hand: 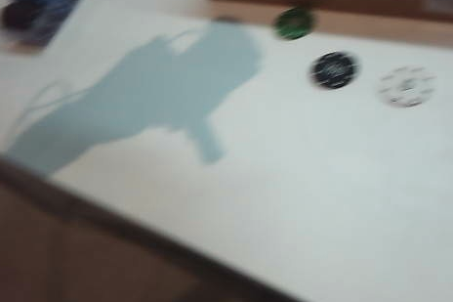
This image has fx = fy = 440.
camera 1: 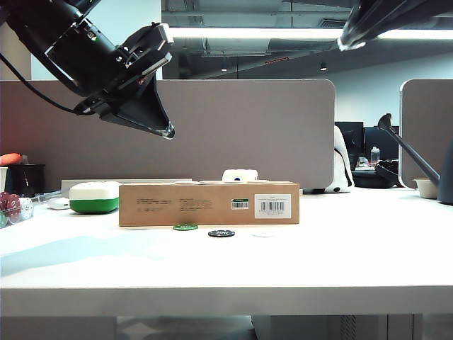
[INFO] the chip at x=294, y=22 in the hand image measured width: 0.04 metres
